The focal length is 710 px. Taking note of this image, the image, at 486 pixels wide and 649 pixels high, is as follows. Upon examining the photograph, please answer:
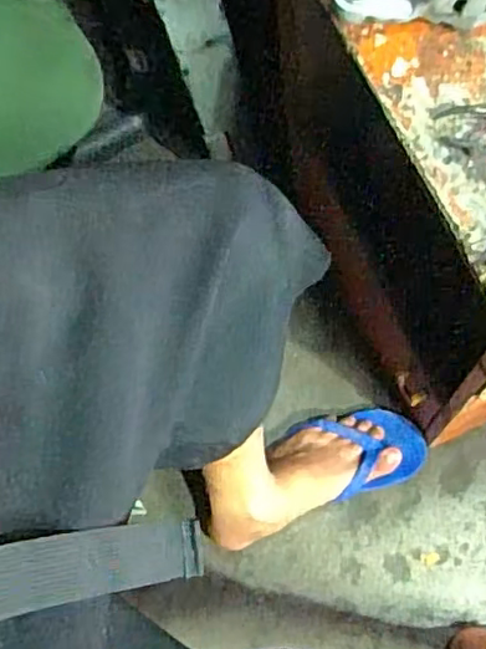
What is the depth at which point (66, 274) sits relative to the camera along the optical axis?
416 mm

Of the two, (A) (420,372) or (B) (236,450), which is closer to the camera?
(B) (236,450)

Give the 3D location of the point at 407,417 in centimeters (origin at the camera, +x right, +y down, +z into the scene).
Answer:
(21.5, 12.1, 90.9)

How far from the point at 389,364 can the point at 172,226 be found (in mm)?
573

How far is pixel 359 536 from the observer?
0.891 metres

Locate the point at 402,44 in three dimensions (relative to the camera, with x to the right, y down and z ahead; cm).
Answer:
(12.2, -21.2, 53.5)

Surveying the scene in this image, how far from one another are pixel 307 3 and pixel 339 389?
19.13 inches

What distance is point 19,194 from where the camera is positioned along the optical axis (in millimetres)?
442

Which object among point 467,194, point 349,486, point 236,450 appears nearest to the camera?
point 467,194

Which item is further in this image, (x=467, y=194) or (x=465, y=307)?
(x=465, y=307)

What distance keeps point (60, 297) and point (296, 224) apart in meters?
0.236

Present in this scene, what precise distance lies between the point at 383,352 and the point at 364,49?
0.494m

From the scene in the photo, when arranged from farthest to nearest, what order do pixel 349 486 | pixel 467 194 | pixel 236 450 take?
pixel 349 486 → pixel 236 450 → pixel 467 194

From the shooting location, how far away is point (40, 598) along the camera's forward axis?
1.148 ft

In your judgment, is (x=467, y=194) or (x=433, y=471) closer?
(x=467, y=194)

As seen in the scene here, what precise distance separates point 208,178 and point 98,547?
24.5 cm

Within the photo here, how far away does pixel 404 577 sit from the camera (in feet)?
2.867

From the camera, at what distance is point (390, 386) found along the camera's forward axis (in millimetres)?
956

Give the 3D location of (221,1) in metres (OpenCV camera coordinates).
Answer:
(-0.018, -0.316, 0.713)

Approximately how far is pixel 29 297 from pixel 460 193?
0.290m

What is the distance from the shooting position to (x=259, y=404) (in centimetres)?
66.2

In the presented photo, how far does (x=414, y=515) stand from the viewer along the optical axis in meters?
0.889

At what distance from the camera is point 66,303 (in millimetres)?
413
